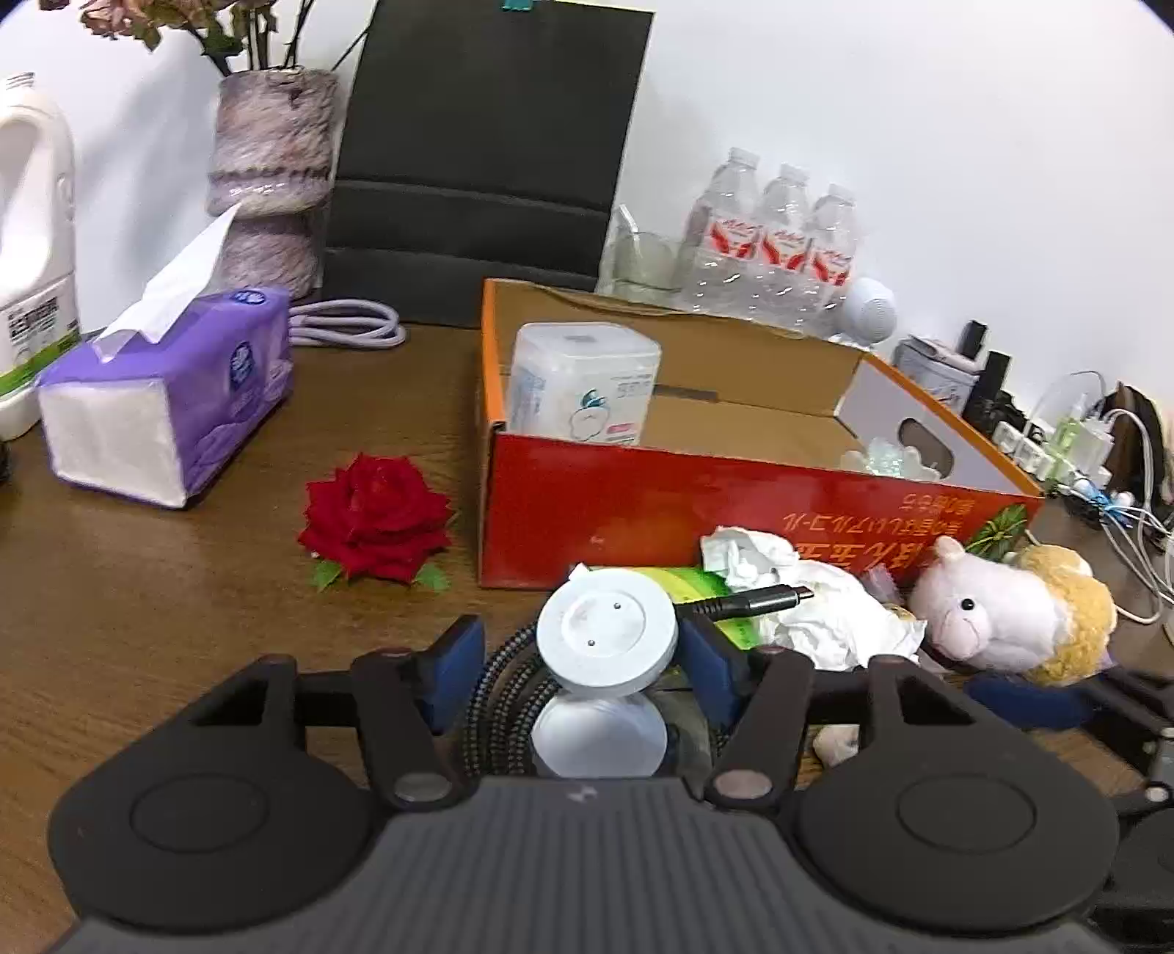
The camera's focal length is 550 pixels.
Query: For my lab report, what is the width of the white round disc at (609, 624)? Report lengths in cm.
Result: 3.8 centimetres.
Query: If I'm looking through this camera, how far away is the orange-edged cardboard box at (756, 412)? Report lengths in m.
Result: 0.434 metres.
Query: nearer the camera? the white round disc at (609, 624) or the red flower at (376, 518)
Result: The white round disc.
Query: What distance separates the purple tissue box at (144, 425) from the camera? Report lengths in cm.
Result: 17.8 centimetres.
